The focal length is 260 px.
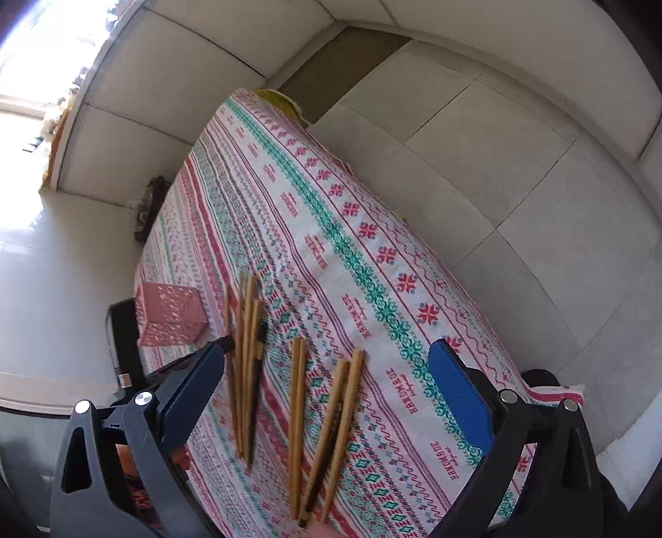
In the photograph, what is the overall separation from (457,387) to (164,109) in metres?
1.099

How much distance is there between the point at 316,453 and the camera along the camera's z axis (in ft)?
0.650

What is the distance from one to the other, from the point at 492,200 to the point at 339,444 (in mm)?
482

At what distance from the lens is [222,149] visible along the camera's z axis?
38.7 cm

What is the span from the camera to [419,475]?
0.144 meters

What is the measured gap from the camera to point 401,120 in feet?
1.776

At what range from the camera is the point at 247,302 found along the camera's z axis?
27.6 centimetres

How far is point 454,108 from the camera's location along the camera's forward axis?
0.460m

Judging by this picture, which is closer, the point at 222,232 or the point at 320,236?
the point at 320,236

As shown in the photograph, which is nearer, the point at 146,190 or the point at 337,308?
the point at 337,308

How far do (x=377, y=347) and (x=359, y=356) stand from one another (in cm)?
1.6

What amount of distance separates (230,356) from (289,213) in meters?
0.188

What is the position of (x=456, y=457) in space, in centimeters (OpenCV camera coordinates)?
(9.5, 13.5, 13.2)

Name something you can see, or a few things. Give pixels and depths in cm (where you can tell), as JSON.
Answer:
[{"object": "dark bin", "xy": [149, 206]}, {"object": "tiled floor", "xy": [517, 165], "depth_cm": 37.7}, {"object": "chopsticks", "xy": [298, 406], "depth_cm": 21.9}, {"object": "holder", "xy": [169, 314], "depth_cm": 29.3}]

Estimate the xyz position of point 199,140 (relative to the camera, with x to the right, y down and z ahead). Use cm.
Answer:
(-28.5, -29.8, 46.0)

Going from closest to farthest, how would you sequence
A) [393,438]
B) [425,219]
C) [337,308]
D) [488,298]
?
[393,438]
[337,308]
[488,298]
[425,219]

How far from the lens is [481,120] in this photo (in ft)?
1.383

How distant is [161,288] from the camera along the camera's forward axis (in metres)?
0.308
